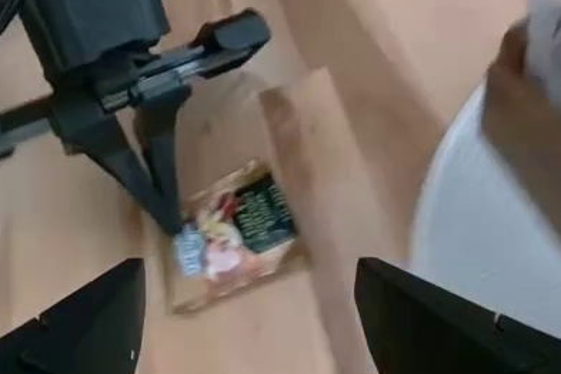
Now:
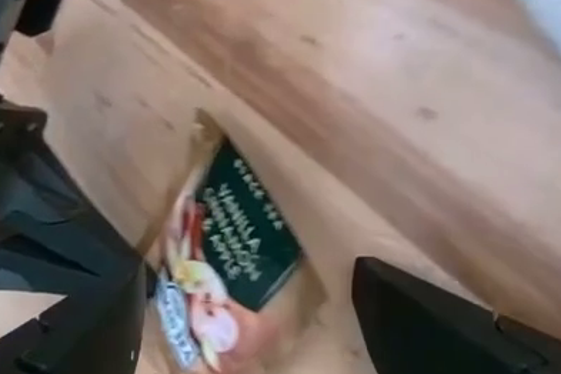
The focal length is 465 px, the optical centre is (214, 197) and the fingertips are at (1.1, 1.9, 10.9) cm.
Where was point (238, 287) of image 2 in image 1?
[250, 240]
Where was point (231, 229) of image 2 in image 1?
[258, 213]
